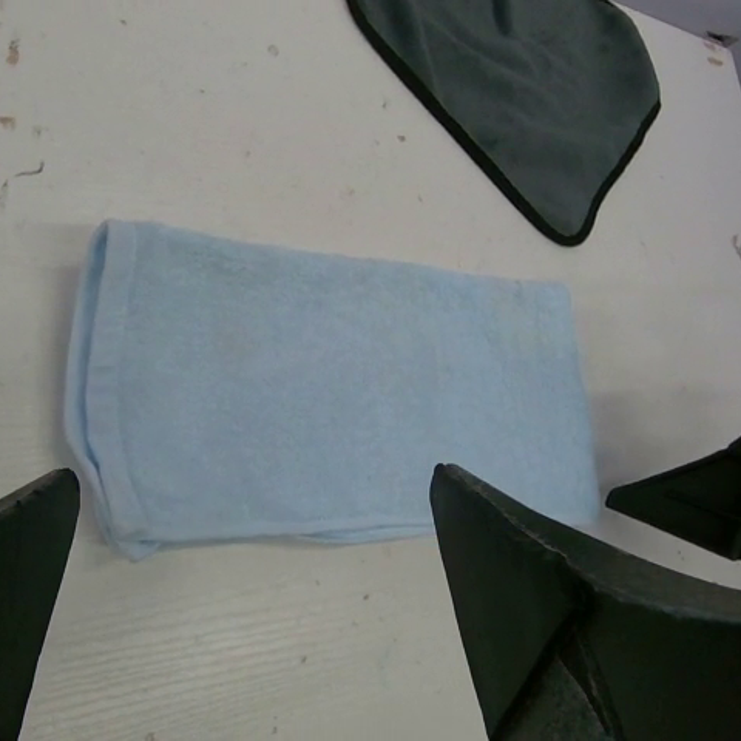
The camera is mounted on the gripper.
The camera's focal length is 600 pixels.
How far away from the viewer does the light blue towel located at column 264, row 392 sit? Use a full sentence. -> The distance between the lens and the light blue towel located at column 264, row 392 is 13.2 inches.
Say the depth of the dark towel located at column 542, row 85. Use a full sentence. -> The camera depth at the dark towel located at column 542, row 85 is 20.2 inches.
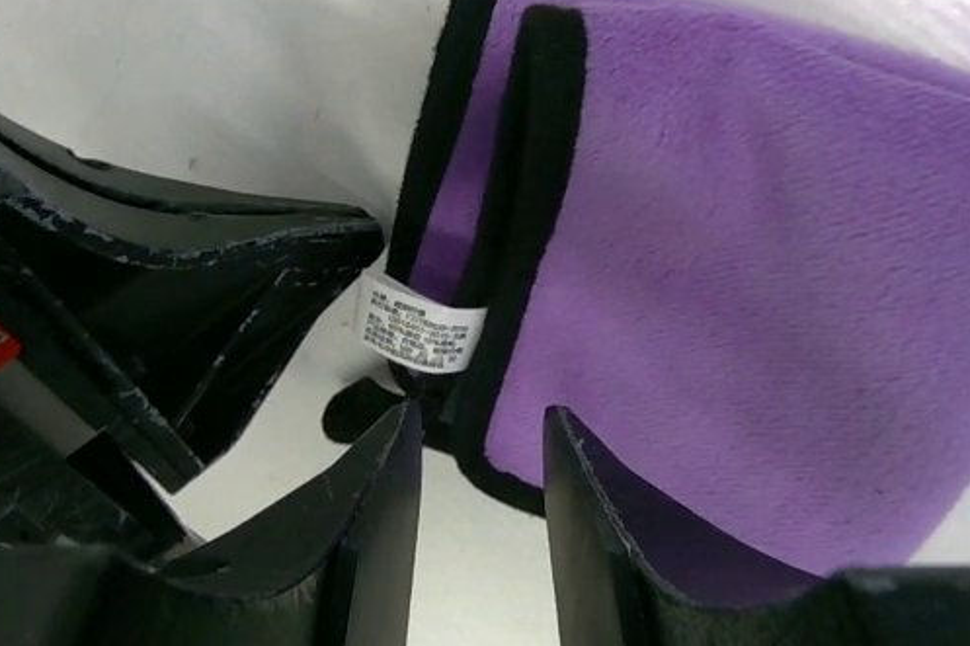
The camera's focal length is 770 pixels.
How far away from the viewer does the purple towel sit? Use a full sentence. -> The distance between the lens and the purple towel is 6.5 inches.
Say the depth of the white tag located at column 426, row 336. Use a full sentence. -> The camera depth at the white tag located at column 426, row 336 is 7.8 inches.
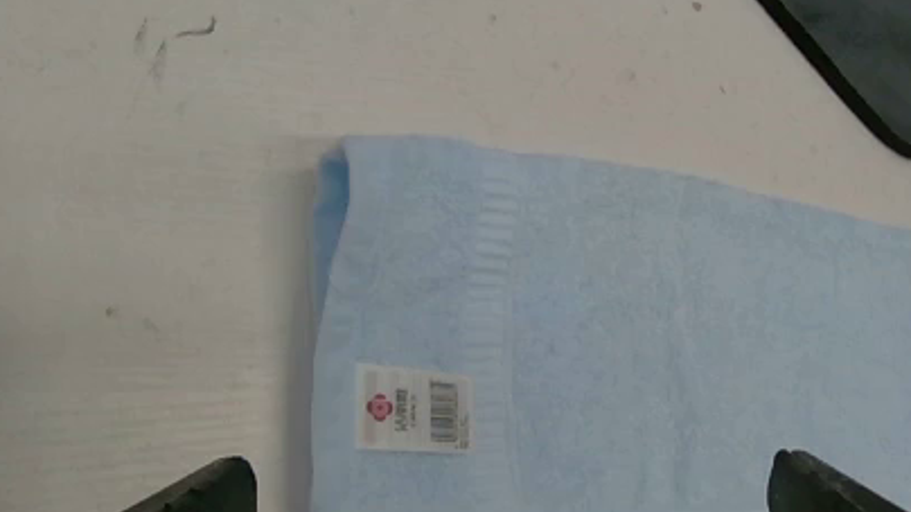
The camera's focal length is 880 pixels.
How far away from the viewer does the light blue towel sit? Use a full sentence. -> The distance between the lens and the light blue towel is 15.5 inches.
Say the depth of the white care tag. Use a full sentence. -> The camera depth at the white care tag is 12.8 inches.
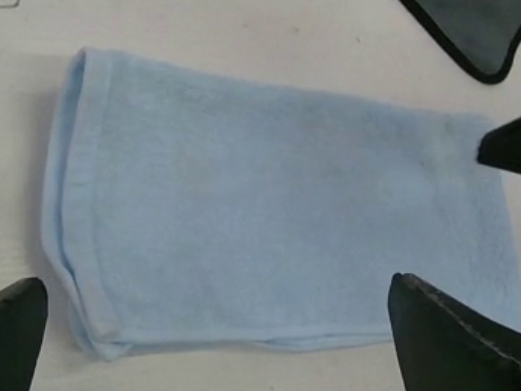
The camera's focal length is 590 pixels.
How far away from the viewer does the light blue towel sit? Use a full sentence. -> The distance between the lens and the light blue towel is 14.1 inches.
